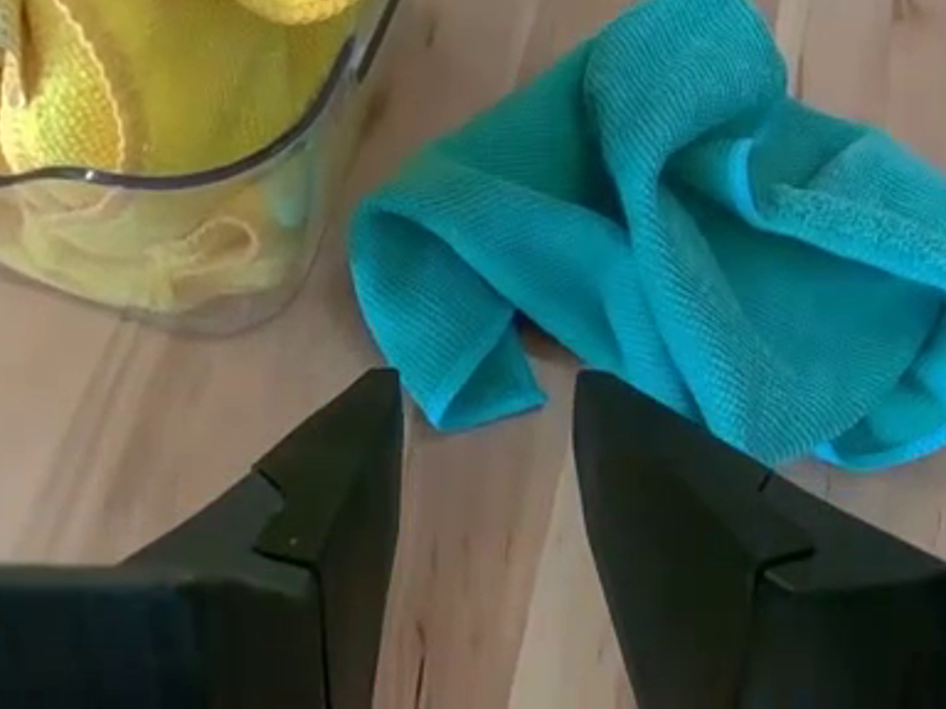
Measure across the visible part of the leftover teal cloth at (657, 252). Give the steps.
Physical size ≈ 13.1 cm
Edges: (539, 78), (795, 455)
Size in pixels = √((795 - 539)² + (455 - 78)²) = 456 px
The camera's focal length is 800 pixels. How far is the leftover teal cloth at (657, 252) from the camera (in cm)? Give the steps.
Distance from the camera = focal length · physical size / size in pixels = 800 · 13.1 / 456 = 23.0 cm
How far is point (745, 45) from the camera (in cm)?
23.6
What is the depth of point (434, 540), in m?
0.215
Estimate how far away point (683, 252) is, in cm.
21.0
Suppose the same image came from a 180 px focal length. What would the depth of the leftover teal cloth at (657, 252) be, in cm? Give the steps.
Distance from the camera = focal length · physical size / size in pixels = 180 · 13.1 / 456 = 5.2 cm
